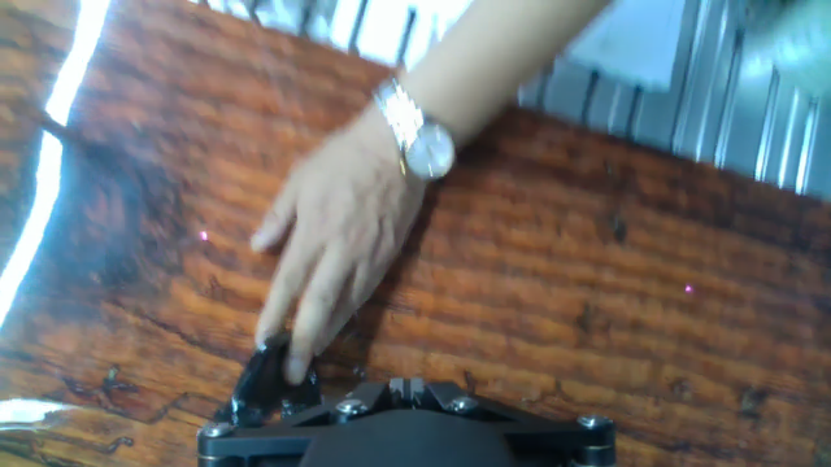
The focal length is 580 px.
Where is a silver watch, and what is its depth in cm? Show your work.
Pixel: (422, 136)
Endpoints: (399, 84), (437, 178)
Apparent size = √((437 − 399)² + (178 − 84)²) = 101 px
Actual size ≈ 6.9 cm
Depth = focal length × actual size / apparent size = 580 × 6.9 / 101 = 39.6 cm
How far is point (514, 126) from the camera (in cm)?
48.3
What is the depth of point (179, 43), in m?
0.45
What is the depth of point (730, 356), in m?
0.48
